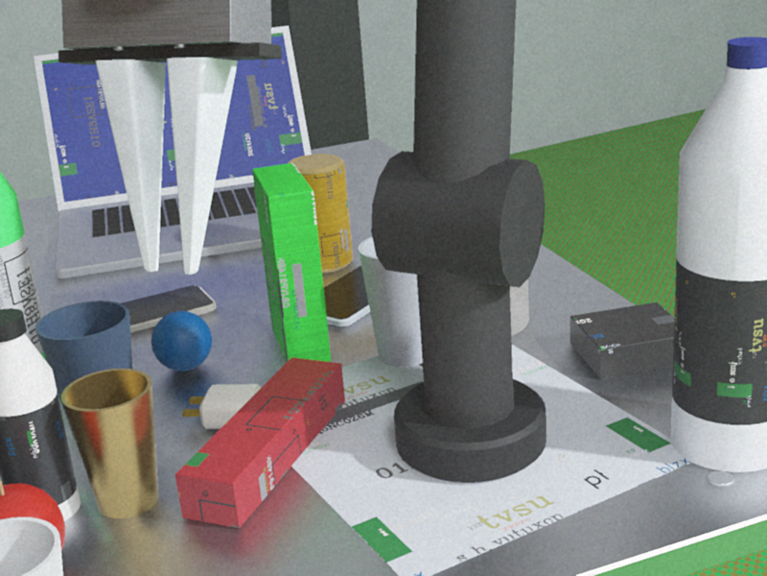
How far does the coin at column 721, row 478 lie from the point of view of this shot? Tell me briefly.
81.9 centimetres from the camera.
How far does the cup at column 116, row 439 lie from the point of view of this shot? Tell me briefly.
80.0 centimetres from the camera.
How far does the box at column 260, row 443 lie from the point of view of this shot? Tell me briefly.
84.2 centimetres from the camera.
How far does the spot at column 343, row 369 lie from the point of view of this shot? Tell me briefly.
103.0 centimetres from the camera.
How far does the spot at column 46, row 378 lie from the point of view of this shot? Tell me briefly.
80.1 centimetres from the camera.
